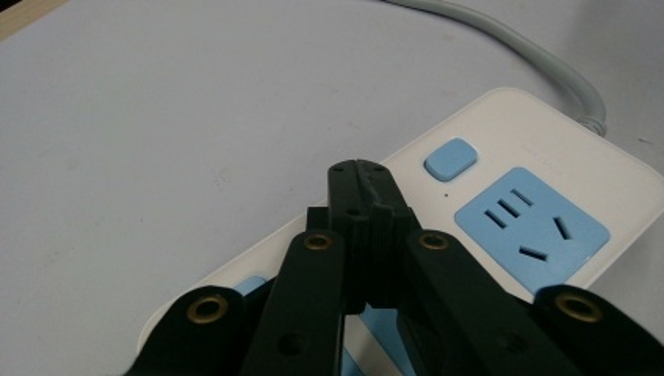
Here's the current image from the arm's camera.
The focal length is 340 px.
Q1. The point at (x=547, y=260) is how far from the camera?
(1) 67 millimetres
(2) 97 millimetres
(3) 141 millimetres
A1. 2

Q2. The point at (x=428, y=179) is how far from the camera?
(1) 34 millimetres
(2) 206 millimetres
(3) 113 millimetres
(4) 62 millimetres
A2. 3

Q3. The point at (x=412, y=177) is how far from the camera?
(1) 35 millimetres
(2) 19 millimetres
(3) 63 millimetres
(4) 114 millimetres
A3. 4

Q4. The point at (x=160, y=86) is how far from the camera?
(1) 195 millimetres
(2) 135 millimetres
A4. 1

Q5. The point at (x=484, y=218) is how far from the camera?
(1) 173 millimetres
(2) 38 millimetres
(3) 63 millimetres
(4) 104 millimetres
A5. 4

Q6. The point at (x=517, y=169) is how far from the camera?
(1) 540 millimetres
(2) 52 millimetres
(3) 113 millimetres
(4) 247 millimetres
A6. 3

